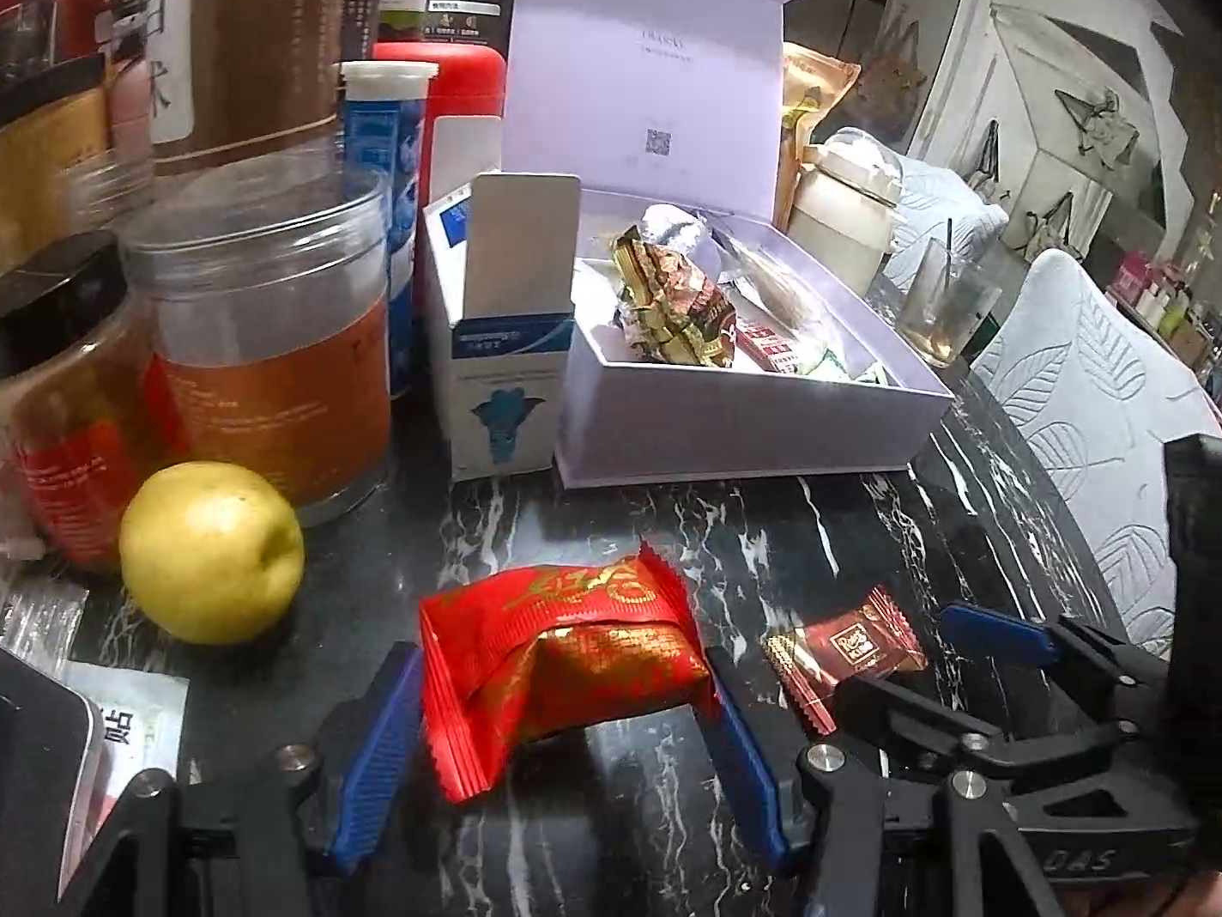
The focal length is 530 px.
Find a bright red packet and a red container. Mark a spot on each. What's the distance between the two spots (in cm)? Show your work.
Bright red packet: pixel (529, 653), depth ≈ 9.4 cm
Red container: pixel (468, 88), depth ≈ 17.5 cm
Offset across the image ≈ 21.8 cm
Depth offset = 17.5 − 9.4 = 8.1 cm
Straight-line distance = √(offset across the image² + depth offset²) = √(21.8² + 8.1²) = 23.3 cm
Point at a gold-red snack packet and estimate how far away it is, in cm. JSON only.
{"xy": [873, 641], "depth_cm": 17.2}
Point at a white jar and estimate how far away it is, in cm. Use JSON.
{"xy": [844, 215], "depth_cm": 33.1}
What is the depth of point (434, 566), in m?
0.176
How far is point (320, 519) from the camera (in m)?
0.175
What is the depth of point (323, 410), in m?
0.146
